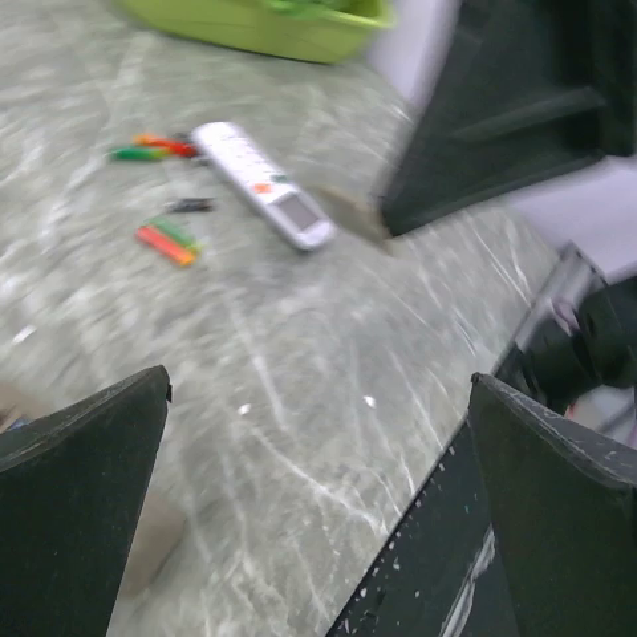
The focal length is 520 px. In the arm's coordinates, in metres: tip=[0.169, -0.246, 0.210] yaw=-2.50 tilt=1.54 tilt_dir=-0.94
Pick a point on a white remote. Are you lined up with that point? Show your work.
White remote: at (276, 198)
Where the gripper would land, going straight down: (163, 534)
Offset right in the picture ≈ 0.033 m
Offset up in the picture ≈ 0.283 m
Picture right, in the arm's axes = (cos(yaw), sin(yaw)) = (cos(-2.50), sin(-2.50)) = (-0.801, -0.598)
Picture up, in the arm's axes = (-sin(yaw), cos(yaw)) = (0.598, -0.801)
Move = offset right * picture right + offset up * picture up = 0.033 * (-0.801, -0.598) + 0.283 * (0.598, -0.801) = (0.143, -0.246) m
Goal = tip + move = (0.169, -0.246) + (0.143, -0.246) = (0.312, -0.492) m
Length of the move = sqrt(0.143^2 + (-0.246)^2) = 0.285 m
Lined up (within 0.02 m)? 0.285 >= 0.02, so no
